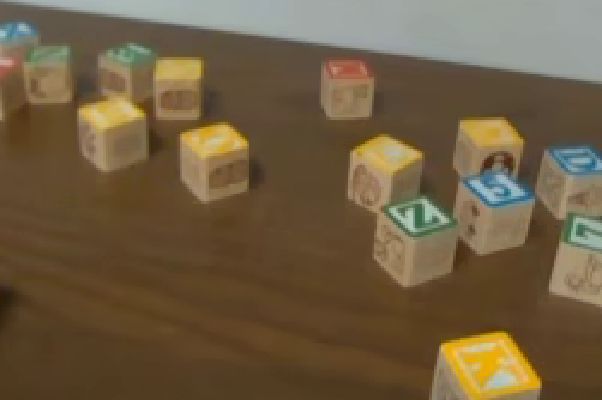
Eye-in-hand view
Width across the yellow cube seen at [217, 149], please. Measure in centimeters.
Approximately 3.7 cm.
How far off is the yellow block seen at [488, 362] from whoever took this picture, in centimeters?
Approximately 29.9 cm.
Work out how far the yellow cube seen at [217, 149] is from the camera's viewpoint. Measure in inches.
Approximately 16.6 in.
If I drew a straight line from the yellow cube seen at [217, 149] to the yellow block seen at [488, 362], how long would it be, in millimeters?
Approximately 191 mm.
